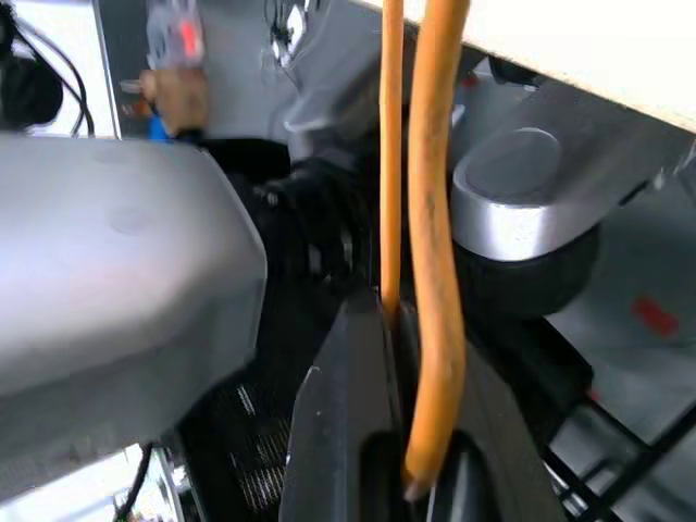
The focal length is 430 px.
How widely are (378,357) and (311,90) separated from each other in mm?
432

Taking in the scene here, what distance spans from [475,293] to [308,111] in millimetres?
254

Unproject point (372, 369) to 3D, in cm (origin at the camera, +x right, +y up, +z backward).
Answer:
(0.4, -1.7, -6.6)

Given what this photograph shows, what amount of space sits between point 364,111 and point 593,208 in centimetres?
23.2

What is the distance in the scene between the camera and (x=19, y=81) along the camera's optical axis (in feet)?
1.203

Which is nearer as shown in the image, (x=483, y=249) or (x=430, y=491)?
(x=430, y=491)

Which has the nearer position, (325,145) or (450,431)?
(450,431)

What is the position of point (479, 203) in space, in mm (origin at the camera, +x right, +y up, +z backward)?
(80, 34, -257)

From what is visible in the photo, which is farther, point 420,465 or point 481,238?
point 481,238

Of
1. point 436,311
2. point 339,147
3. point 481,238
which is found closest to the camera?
point 436,311

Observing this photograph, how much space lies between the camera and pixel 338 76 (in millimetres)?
430

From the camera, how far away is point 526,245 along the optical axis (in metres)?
0.250

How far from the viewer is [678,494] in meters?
0.814

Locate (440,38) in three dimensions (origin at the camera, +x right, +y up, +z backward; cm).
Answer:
(1.2, 2.8, -5.5)

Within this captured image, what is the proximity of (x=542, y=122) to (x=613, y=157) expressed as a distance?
0.154 feet

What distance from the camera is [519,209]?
24.2 cm

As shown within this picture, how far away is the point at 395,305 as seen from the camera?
83 mm

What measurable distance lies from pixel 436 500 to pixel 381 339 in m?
0.025

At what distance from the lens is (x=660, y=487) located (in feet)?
2.752

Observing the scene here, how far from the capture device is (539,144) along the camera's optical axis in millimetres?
262

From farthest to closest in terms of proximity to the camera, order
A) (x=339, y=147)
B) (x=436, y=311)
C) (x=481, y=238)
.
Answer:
(x=339, y=147) > (x=481, y=238) > (x=436, y=311)

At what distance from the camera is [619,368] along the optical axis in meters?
0.895
